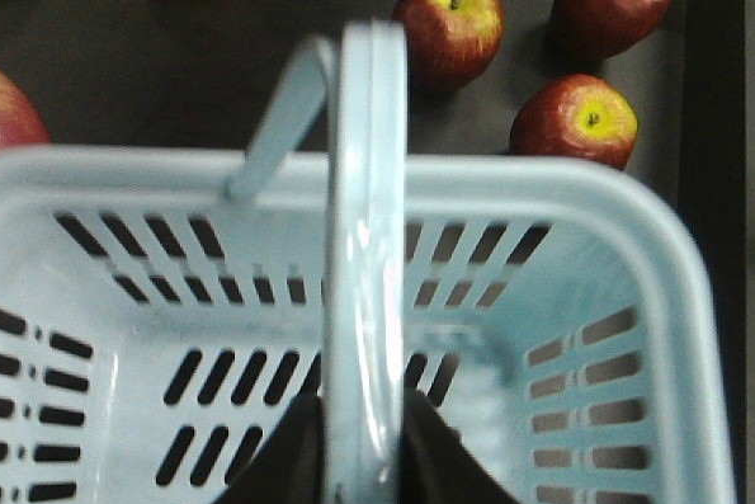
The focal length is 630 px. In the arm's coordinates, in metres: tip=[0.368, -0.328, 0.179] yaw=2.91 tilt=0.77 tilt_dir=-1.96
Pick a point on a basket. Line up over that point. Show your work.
Basket: pixel (157, 298)
Where the gripper would land: (361, 438)
Gap right in the image ~ -0.069 m
Gap up in the image ~ 0.094 m
Image right, in the arm's axes = (cos(yaw), sin(yaw)) = (cos(2.91), sin(2.91)) = (-0.973, 0.230)
Image up, in the arm's axes = (-sin(yaw), cos(yaw)) = (-0.230, -0.973)
Move = gap right * image right + gap up * image up = -0.069 * (-0.973, 0.230) + 0.094 * (-0.230, -0.973) = (0.046, -0.107) m
Goal = tip + move = (0.368, -0.328) + (0.046, -0.107) = (0.414, -0.435) m
Distance to move = sqrt(0.046**2 + (-0.107)**2) = 0.116 m
Lined up before moving (within 0.02 m)? 0.116 >= 0.02, so no
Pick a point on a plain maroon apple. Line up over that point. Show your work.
Plain maroon apple: pixel (577, 117)
Where the gripper would land: (361, 438)
Gap right in the image ~ 0.164 m
Gap up in the image ~ 0.219 m
Image right, in the arm's axes = (cos(yaw), sin(yaw)) = (cos(2.91), sin(2.91)) = (-0.973, 0.230)
Image up, in the arm's axes = (-sin(yaw), cos(yaw)) = (-0.230, -0.973)
Move = gap right * image right + gap up * image up = 0.164 * (-0.973, 0.230) + 0.219 * (-0.230, -0.973) = (-0.210, -0.175) m
Goal = tip + move = (0.368, -0.328) + (-0.210, -0.175) = (0.158, -0.503) m
Distance to move = sqrt((-0.210)**2 + (-0.175)**2) = 0.273 m
Lined up before moving (within 0.02 m)? 0.273 >= 0.02, so no
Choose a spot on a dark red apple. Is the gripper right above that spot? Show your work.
Dark red apple: pixel (591, 31)
Where the gripper would land: (361, 438)
Gap right in the image ~ 0.204 m
Gap up in the image ~ 0.317 m
Image right, in the arm's axes = (cos(yaw), sin(yaw)) = (cos(2.91), sin(2.91)) = (-0.973, 0.230)
Image up, in the arm's axes = (-sin(yaw), cos(yaw)) = (-0.230, -0.973)
Move = gap right * image right + gap up * image up = 0.204 * (-0.973, 0.230) + 0.317 * (-0.230, -0.973) = (-0.271, -0.262) m
Goal = tip + move = (0.368, -0.328) + (-0.271, -0.262) = (0.097, -0.590) m
Distance to move = sqrt((-0.271)**2 + (-0.262)**2) = 0.377 m
Lined up (within 0.02 m)? 0.377 >= 0.02, so no
